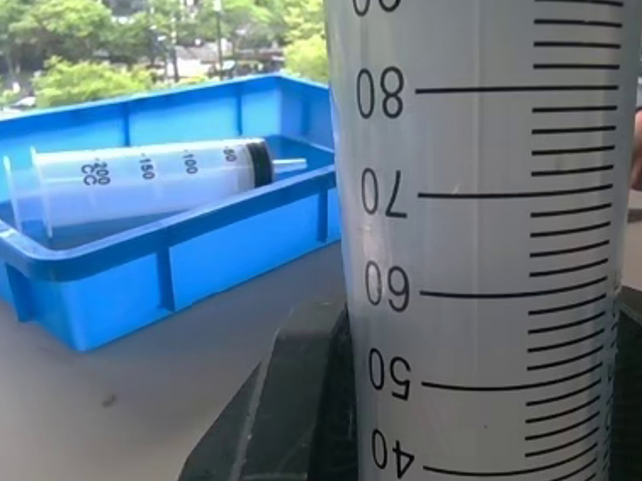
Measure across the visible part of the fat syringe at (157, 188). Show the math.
True size ~ 15.1 cm
Endpoints: (12, 200), (273, 180)
Size in pixels = sqrt((273 - 12)**2 + (200 - 180)**2) = 262 px
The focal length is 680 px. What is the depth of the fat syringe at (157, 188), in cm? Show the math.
Distance from the camera = focal length * true size / size in pixels = 680 * 15.1 / 262 = 39.2 cm
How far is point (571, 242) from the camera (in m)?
0.070
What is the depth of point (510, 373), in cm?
7.2
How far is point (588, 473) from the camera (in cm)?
8.0
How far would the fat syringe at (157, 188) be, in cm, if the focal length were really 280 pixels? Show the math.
Distance from the camera = focal length * true size / size in pixels = 280 * 15.1 / 262 = 16.1 cm
